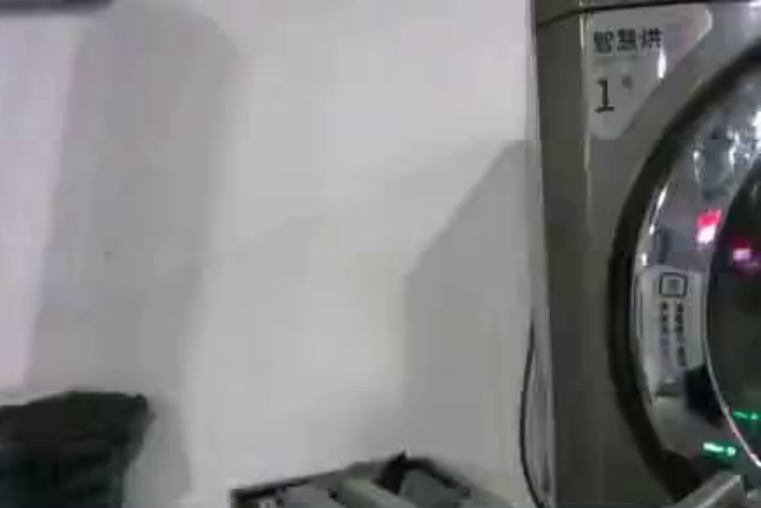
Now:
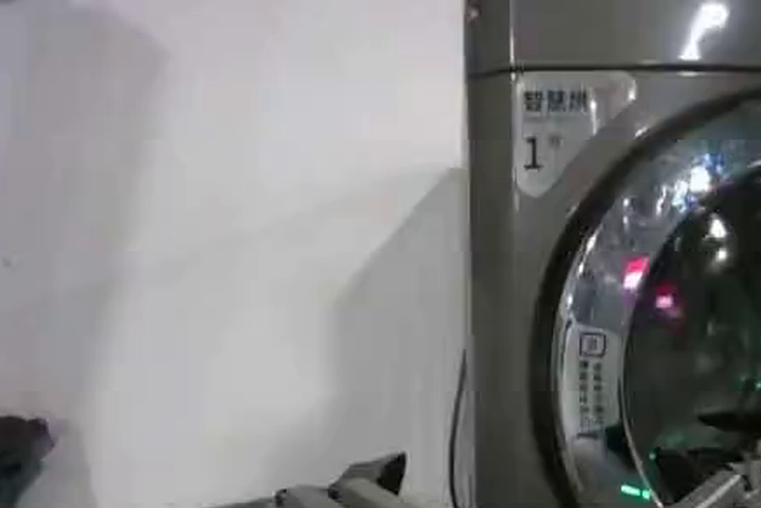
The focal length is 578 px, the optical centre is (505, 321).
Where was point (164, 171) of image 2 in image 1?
[240, 158]
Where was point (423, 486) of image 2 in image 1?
[496, 456]
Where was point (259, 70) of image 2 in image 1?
[324, 54]
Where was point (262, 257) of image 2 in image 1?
[334, 236]
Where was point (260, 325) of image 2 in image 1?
[334, 302]
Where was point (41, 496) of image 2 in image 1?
[145, 466]
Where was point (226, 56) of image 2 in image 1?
[292, 43]
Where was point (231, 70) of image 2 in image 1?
[298, 56]
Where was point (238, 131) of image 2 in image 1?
[306, 115]
